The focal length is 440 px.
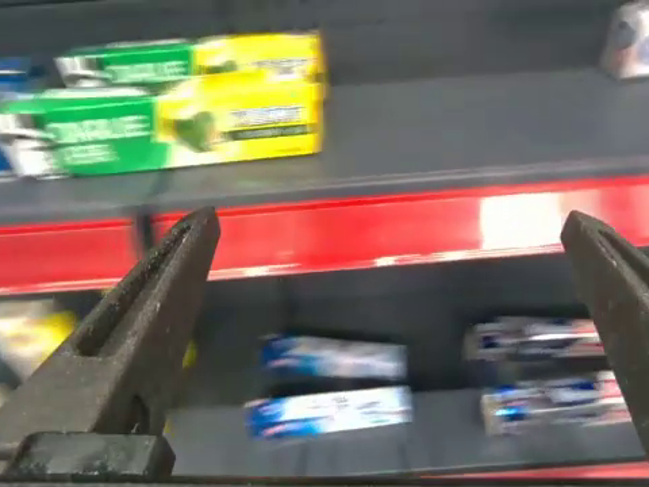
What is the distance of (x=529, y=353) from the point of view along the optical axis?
1.940 ft

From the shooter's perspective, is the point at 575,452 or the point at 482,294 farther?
the point at 482,294

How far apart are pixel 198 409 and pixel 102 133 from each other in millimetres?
431

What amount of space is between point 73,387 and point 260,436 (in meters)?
0.527

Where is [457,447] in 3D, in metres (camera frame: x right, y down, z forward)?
(0.162, 0.247, 0.519)

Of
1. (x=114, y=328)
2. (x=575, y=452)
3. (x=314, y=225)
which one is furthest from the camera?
(x=575, y=452)

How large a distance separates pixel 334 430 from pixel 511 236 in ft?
1.290

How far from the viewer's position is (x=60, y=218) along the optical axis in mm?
254

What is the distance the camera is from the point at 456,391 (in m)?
0.572

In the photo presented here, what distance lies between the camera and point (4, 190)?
28.1 cm

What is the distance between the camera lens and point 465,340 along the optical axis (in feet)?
2.057

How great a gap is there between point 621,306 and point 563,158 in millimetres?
204

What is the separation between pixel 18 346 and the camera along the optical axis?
0.574m

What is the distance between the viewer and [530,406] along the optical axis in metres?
0.501

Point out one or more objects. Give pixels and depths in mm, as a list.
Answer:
- green-yellow boxes [166, 129]: 272 mm

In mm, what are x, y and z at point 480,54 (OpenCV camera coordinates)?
(135, -163, 373)

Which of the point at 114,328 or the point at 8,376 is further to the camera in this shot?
the point at 8,376

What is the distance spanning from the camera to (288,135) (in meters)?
0.282
